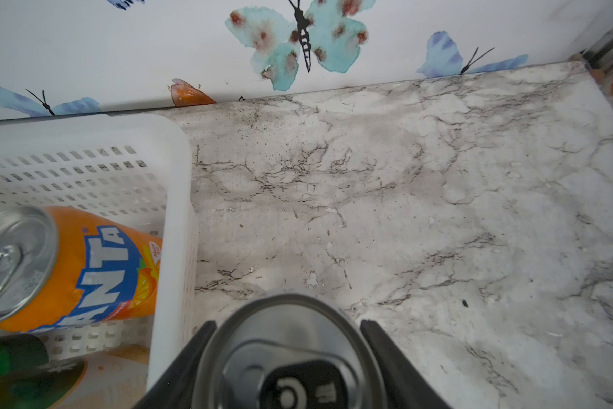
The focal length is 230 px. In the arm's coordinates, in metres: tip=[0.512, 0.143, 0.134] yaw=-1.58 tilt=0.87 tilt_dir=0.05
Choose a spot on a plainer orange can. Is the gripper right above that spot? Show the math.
Plainer orange can: at (54, 267)
Going straight down, the gripper lands at: (285, 337)
Error right in the picture ≈ -0.112 m
Error up in the picture ≈ 0.027 m
Picture right, in the arm's axes = (cos(yaw), sin(yaw)) = (cos(-1.58), sin(-1.58)) = (-0.009, -1.000)
Picture up, in the arm's axes = (-sin(yaw), cos(yaw)) = (1.000, -0.009)
Move = error right × picture right + error up × picture up = -0.112 × (-0.009, -1.000) + 0.027 × (1.000, -0.009) = (0.028, 0.112) m
New position = tip + move = (0.512, 0.143) + (0.028, 0.112) = (0.540, 0.255) m
Distance to move = √(0.028² + 0.112²) = 0.115 m
Lined up (within 0.02 m)? 0.115 ≥ 0.02, so no
